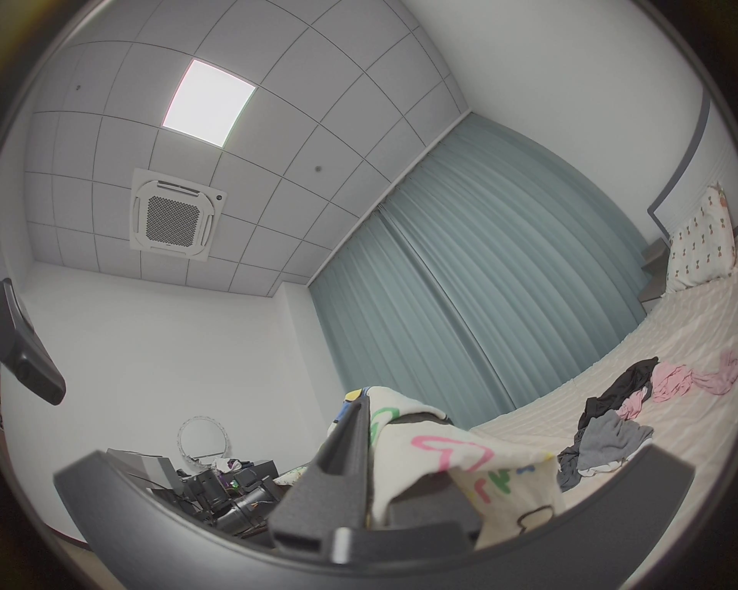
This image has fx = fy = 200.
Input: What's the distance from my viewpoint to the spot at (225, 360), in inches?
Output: 75.5 in
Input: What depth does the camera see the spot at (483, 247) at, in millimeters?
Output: 1543 mm
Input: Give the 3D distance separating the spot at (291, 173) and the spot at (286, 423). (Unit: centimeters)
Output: 265.8 cm
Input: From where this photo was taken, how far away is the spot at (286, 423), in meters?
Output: 1.953 m
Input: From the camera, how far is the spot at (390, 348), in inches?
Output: 80.2 in
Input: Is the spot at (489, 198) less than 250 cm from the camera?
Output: yep
